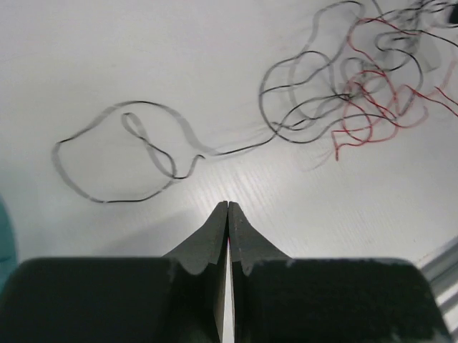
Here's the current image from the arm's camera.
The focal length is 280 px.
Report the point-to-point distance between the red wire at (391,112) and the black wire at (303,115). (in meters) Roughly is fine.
Approximately 0.11 m.

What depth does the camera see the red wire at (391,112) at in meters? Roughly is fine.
Somewhere near 0.30 m.

